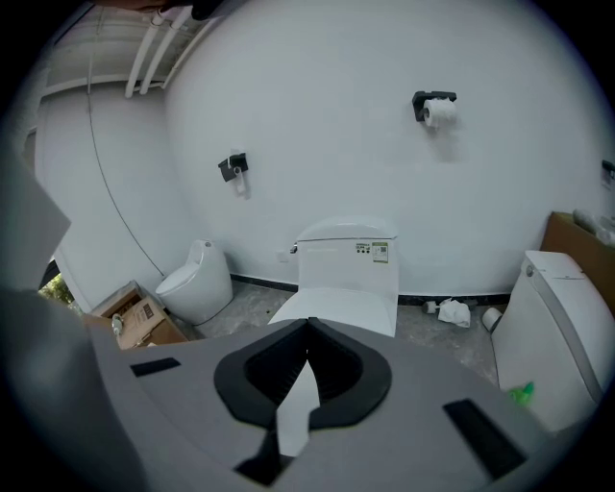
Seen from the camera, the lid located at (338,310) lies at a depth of three hundred ninety-one millimetres.
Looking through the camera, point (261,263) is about one thousand two hundred eight millimetres away.
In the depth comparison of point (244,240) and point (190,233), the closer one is point (244,240).
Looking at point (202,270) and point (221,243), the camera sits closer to point (202,270).
